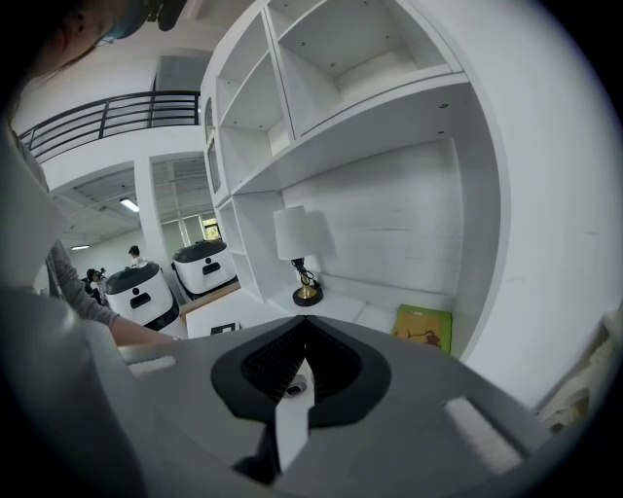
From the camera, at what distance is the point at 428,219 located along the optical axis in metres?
0.329

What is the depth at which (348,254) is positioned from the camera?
0.547 metres

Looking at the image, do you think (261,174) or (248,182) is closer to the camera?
(261,174)

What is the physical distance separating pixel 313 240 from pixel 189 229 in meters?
5.000

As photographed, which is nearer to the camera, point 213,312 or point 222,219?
point 213,312

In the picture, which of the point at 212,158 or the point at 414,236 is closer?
the point at 414,236

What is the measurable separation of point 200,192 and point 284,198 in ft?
13.761

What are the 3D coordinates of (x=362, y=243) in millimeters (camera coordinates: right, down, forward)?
(180, -11, 493)

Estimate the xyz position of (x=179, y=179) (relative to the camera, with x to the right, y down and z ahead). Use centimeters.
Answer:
(-263.5, -136.1, 222.6)

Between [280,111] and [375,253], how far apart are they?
675 mm

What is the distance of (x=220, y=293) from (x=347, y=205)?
3.580 ft

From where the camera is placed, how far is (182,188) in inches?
104.75

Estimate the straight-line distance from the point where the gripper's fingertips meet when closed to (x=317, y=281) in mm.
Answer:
588

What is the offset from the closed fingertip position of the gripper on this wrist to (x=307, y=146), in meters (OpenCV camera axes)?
(0.000, -0.250, 0.149)

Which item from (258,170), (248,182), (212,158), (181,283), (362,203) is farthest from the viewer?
(181,283)

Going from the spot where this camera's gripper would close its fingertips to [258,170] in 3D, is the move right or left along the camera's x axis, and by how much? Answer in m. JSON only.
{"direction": "left", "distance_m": 0.130}

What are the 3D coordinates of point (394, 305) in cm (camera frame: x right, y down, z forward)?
(28.5, 20.0, 44.0)

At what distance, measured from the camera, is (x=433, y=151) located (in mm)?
263

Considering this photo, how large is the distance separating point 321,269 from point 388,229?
353mm

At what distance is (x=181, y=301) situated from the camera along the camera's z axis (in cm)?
125.4

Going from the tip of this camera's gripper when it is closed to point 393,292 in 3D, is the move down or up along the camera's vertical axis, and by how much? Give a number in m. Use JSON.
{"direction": "down", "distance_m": 0.098}

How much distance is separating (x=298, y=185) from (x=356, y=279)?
46.3 centimetres

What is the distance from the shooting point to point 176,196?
2.910m

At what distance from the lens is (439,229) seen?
1.032ft

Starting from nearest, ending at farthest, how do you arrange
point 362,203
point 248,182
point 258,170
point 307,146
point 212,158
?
point 307,146
point 258,170
point 248,182
point 362,203
point 212,158

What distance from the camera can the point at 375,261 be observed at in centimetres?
47.7

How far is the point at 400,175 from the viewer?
0.345 metres
